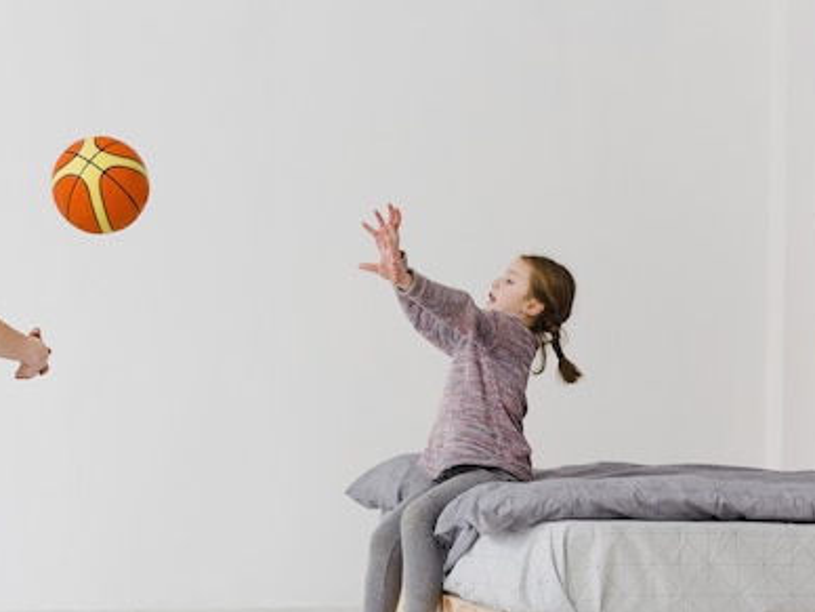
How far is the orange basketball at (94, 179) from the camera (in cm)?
302.7
